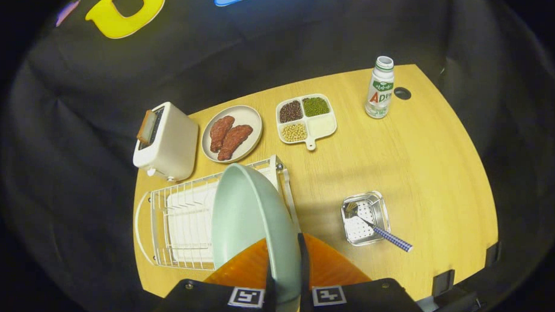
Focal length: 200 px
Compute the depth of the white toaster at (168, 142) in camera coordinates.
474mm.

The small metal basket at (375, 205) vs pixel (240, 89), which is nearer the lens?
The small metal basket at (375, 205).

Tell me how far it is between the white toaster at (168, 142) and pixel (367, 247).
568mm.

